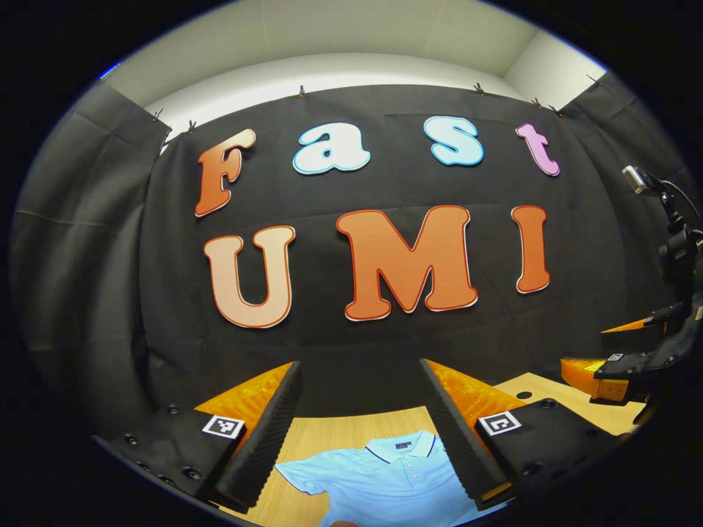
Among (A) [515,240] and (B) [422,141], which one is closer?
(A) [515,240]

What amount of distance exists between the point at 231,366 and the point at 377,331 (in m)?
0.490

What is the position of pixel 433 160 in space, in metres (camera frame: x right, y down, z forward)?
(0.265, -0.382, 0.661)

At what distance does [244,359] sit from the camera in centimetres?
61.6

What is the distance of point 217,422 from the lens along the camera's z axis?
0.061 m

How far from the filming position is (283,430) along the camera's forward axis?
87 mm

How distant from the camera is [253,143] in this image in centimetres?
79.7

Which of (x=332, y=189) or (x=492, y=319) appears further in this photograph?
(x=332, y=189)

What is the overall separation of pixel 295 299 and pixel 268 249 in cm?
18.7

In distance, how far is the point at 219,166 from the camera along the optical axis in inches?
31.39

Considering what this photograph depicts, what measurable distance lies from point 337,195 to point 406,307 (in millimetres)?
417

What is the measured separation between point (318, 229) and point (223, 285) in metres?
0.367

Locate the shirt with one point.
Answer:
(387,476)

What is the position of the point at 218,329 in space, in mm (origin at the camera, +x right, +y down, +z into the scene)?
(-431, 237, 642)

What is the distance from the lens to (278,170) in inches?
29.12

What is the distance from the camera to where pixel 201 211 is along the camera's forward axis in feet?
2.498

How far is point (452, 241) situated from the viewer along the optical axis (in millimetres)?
610
